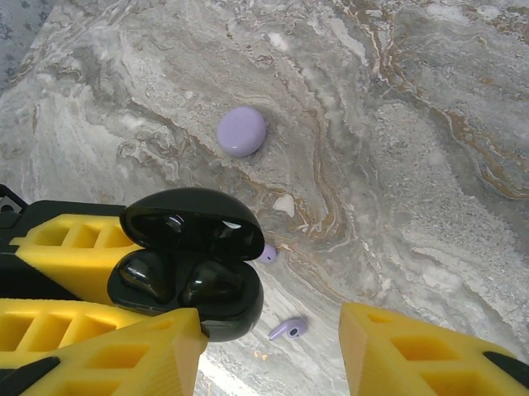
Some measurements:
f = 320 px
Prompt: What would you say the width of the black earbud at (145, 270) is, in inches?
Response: About 0.5 inches

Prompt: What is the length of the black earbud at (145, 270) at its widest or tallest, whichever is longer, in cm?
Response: About 1.8 centimeters

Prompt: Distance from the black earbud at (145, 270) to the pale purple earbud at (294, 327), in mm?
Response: About 179 millimeters

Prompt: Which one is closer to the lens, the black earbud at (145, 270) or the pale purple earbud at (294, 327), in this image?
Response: The black earbud

